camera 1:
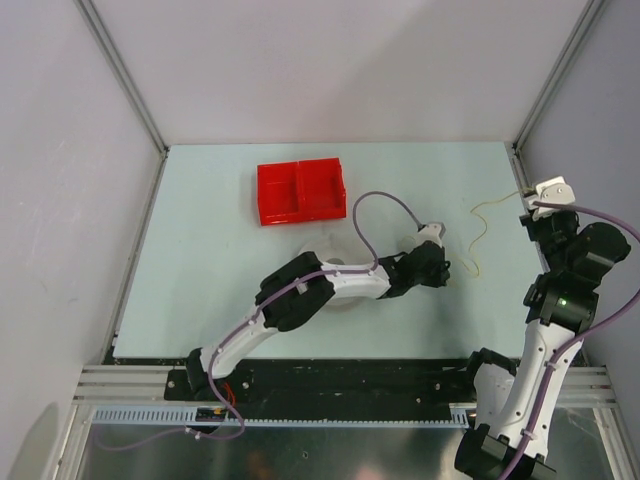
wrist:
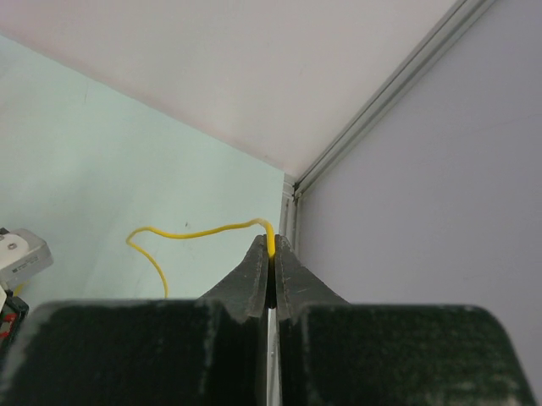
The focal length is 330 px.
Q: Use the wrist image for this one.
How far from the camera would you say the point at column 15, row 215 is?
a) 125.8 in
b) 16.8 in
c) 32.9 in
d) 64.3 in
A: b) 16.8 in
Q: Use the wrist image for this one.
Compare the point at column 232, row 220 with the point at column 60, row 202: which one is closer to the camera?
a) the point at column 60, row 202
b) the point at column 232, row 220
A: a) the point at column 60, row 202
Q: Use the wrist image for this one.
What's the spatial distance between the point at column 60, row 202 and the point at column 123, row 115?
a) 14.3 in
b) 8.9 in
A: b) 8.9 in
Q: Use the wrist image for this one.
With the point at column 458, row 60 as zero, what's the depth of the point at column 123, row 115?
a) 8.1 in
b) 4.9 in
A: b) 4.9 in
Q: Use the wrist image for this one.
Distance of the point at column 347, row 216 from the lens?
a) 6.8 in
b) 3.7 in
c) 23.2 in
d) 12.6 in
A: c) 23.2 in
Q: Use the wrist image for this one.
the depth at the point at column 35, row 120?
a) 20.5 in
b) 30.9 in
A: a) 20.5 in
